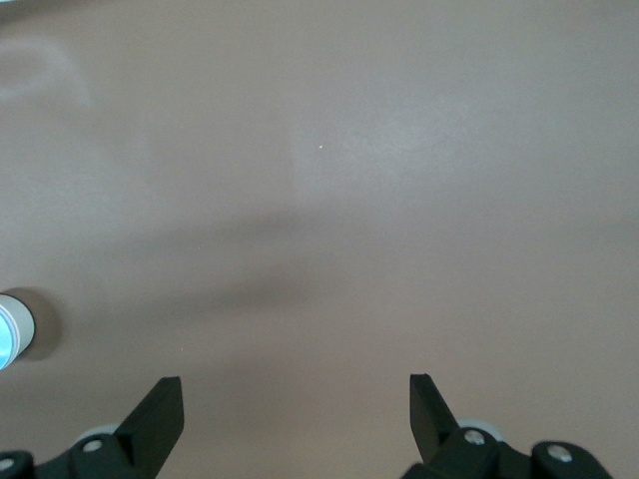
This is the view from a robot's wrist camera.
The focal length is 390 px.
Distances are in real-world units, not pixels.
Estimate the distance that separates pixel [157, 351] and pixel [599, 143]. 72.1 centimeters
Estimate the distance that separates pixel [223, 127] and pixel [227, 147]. 2.8 centimeters
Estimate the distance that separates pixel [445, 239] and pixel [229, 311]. 34.2 centimeters
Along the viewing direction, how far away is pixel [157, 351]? 60.6 centimeters
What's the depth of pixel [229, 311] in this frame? 59.1 centimeters
